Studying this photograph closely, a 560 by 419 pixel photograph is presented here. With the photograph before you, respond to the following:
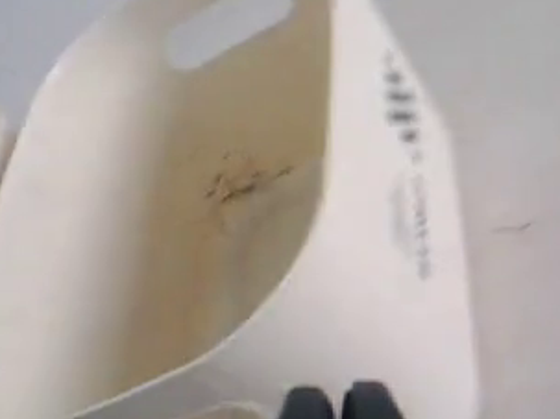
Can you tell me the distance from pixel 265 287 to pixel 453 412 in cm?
16.0

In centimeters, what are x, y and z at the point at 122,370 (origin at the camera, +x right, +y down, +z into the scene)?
(-7.2, 7.4, 42.8)

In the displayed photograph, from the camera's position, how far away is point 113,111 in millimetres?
480

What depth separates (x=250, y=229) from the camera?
0.532 metres

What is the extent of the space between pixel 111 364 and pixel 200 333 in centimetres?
6.5

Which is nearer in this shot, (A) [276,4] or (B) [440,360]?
(B) [440,360]

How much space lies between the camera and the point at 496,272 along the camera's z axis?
1.375 ft

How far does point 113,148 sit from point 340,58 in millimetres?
177

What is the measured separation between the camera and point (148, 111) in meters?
0.498

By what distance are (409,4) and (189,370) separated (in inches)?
15.44

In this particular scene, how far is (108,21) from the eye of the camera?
1.571 feet

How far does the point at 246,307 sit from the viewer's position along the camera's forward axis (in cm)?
49.5

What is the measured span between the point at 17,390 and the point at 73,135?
136 millimetres

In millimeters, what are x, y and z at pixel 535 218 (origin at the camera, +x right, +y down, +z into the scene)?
(121, 4, 426)

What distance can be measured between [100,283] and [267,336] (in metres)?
0.174

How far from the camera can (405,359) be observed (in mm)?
332

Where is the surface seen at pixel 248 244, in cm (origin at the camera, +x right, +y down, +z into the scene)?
(-1.8, 2.0, 52.6)

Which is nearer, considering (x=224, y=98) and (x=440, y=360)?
(x=440, y=360)

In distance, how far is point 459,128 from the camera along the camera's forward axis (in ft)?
1.631

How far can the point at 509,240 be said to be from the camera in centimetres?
42.6
